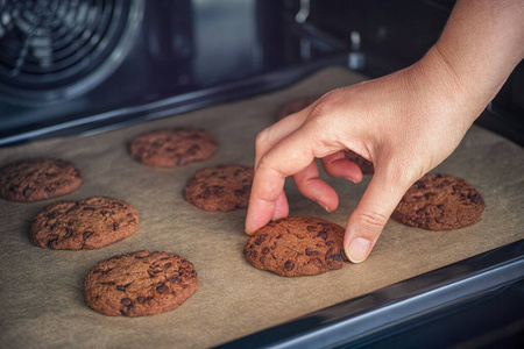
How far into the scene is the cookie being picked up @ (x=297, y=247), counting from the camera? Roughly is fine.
28 inches

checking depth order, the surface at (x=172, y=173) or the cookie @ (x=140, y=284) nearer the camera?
The cookie @ (x=140, y=284)

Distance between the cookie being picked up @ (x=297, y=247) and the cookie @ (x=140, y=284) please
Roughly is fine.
4 inches

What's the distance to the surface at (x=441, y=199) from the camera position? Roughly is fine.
30 inches

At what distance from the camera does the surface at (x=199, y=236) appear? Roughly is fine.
29 inches

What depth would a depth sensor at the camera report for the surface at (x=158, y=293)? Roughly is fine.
26 inches

